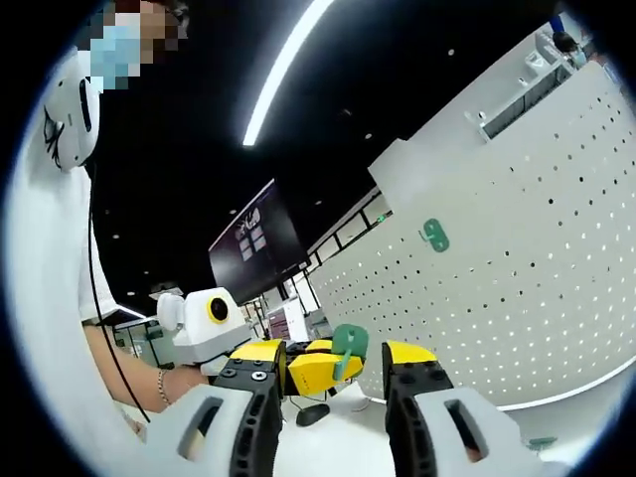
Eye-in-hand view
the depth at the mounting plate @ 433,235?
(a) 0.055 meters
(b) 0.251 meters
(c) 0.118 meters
(b) 0.251 meters
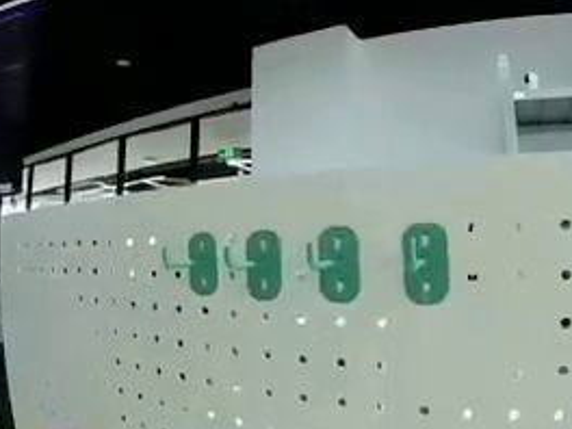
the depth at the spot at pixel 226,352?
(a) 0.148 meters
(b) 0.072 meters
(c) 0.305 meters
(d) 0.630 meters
(c) 0.305 meters
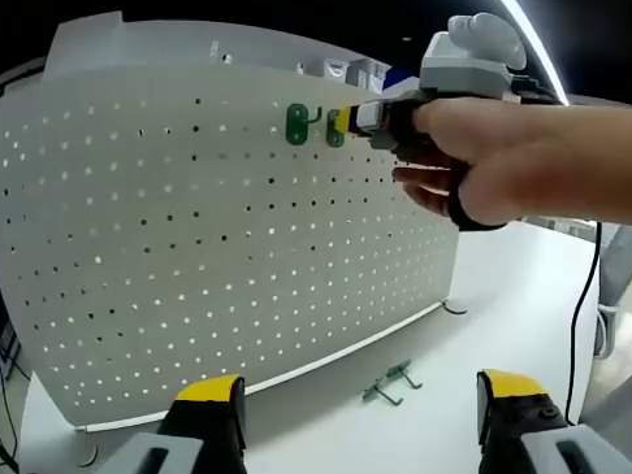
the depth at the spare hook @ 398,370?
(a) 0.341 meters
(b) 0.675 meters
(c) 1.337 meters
(a) 0.341 meters
